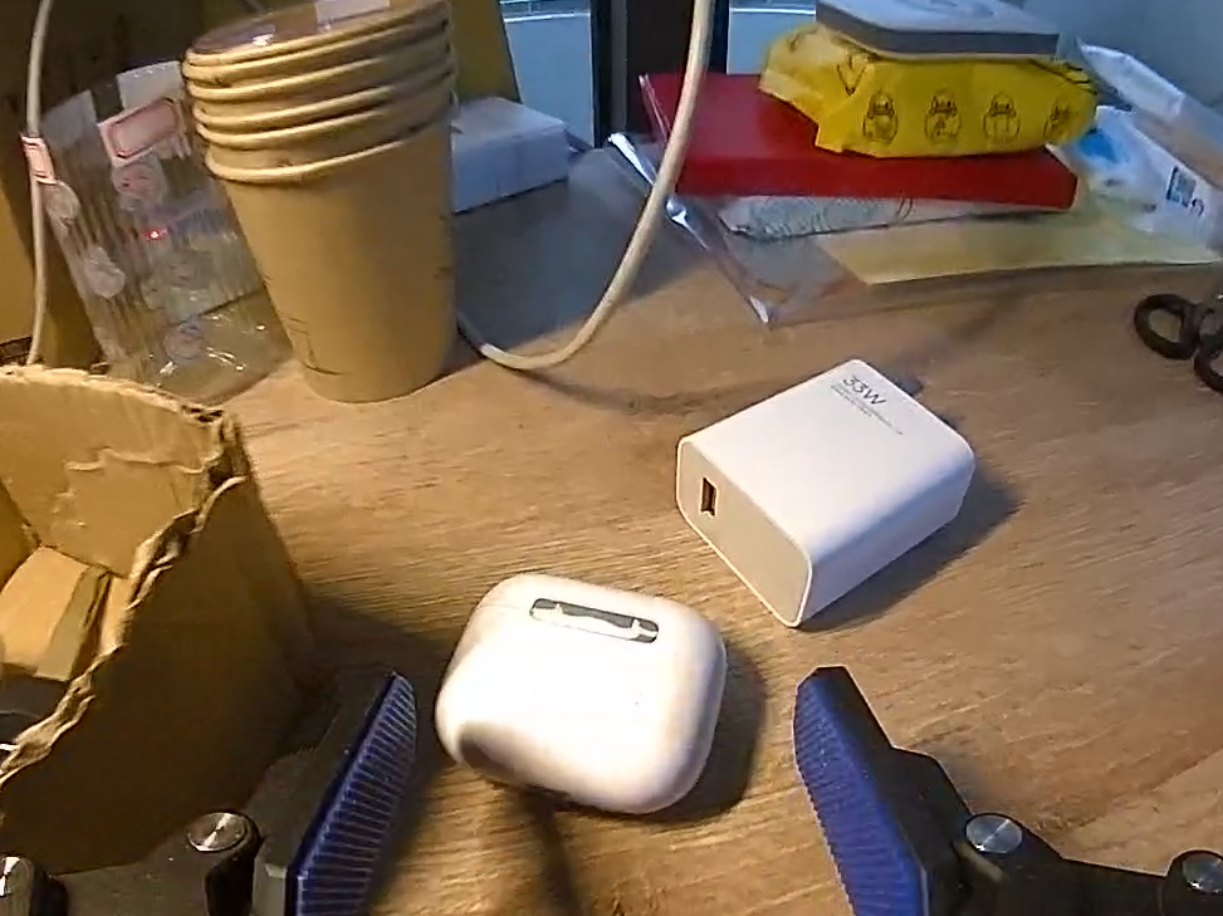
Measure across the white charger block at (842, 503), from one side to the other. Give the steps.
Actual size ~ 4.8 cm
Edges: (769, 398), (886, 567)
Size in the image = sqrt((886 - 769)**2 + (567 - 398)**2) = 206 px
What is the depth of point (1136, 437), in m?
0.206
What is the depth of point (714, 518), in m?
0.178
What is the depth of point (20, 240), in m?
0.196
